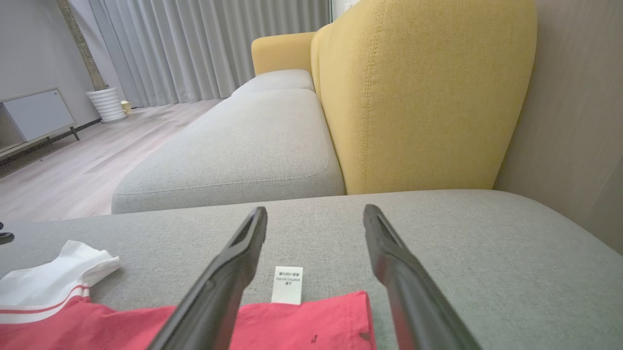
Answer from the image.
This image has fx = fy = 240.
I'd like the distance from the camera to the small white care label. Tell me briefly. Answer: From the lens, the small white care label is about 21.7 cm away.
Measure the width of the small white care label from the image. Tell me briefly. Answer: The estimated width of the small white care label is 2.6 cm.
